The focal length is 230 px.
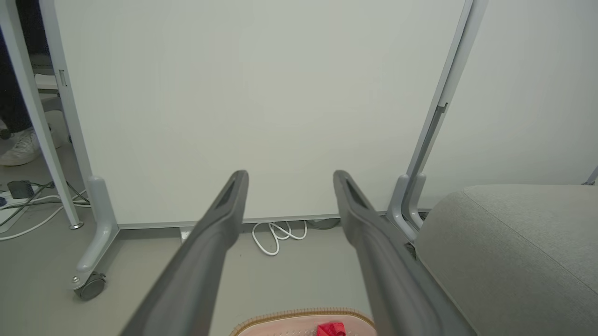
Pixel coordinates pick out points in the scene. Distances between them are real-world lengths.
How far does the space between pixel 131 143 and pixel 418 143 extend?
0.858 m

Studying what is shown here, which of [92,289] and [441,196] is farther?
[441,196]

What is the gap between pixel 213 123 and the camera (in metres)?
0.597

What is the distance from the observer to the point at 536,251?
1.256 ft

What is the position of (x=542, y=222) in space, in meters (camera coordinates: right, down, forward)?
(0.479, 0.120, 0.423)

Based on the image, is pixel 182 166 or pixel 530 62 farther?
pixel 530 62

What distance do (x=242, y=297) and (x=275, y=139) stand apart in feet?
1.422

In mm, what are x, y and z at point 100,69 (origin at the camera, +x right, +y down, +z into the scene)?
(-439, -205, 491)

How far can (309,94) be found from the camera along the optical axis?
0.619 metres

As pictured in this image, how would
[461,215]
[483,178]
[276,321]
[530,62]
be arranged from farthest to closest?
1. [483,178]
2. [530,62]
3. [461,215]
4. [276,321]

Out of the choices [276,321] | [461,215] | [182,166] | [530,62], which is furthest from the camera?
[530,62]

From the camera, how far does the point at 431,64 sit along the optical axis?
2.145 feet

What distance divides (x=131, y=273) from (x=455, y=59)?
111.6 centimetres

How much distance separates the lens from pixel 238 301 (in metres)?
0.584

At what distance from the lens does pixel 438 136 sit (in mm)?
783

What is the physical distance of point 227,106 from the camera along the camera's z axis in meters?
0.586

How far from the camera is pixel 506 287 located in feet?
1.323

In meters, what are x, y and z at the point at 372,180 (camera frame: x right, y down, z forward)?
(0.258, 0.066, 0.798)

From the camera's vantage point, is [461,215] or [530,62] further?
[530,62]

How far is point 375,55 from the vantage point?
0.608 metres

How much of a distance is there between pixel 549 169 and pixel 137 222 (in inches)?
66.38

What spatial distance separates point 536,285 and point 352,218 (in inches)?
20.27

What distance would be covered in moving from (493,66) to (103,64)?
3.529ft
